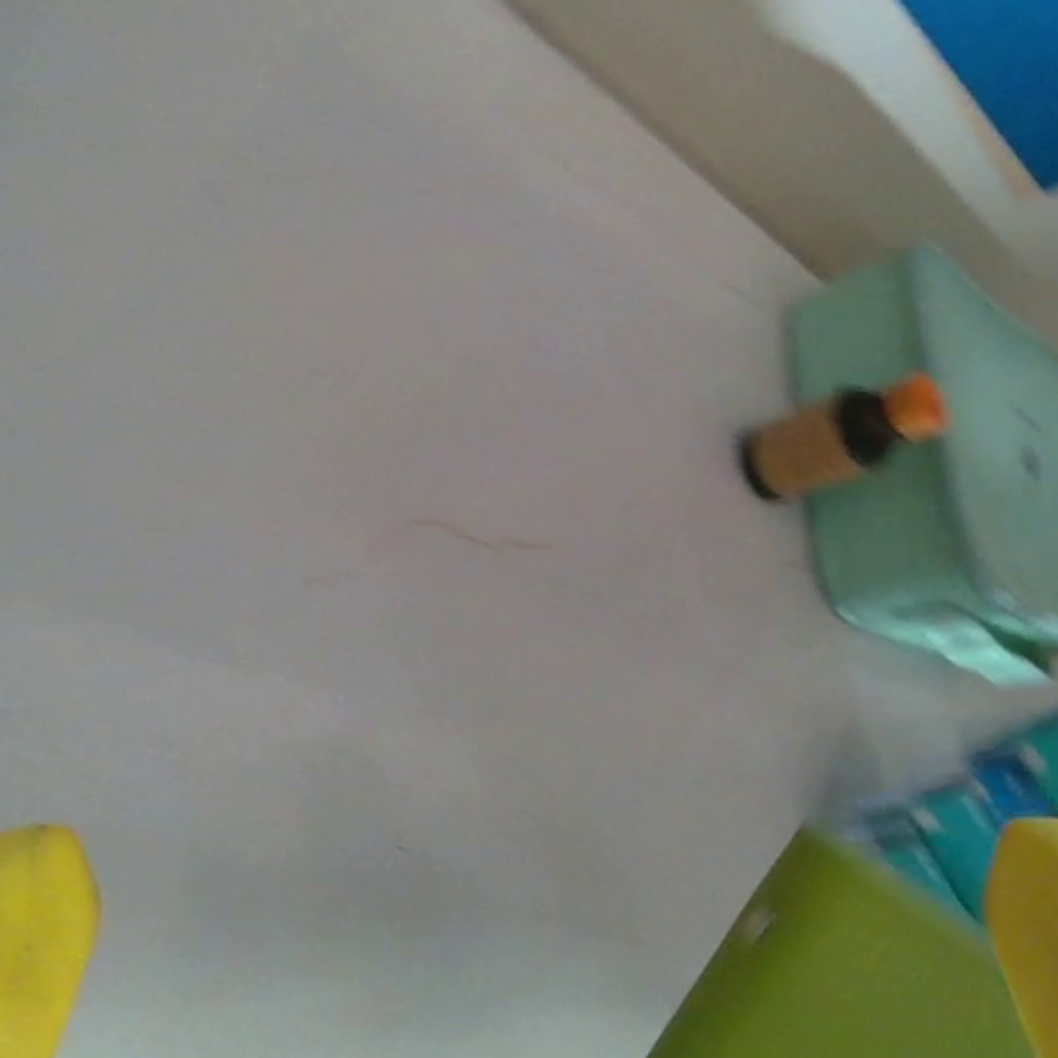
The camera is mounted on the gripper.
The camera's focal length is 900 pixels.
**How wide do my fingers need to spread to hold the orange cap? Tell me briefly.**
Close to 2.9 centimetres.

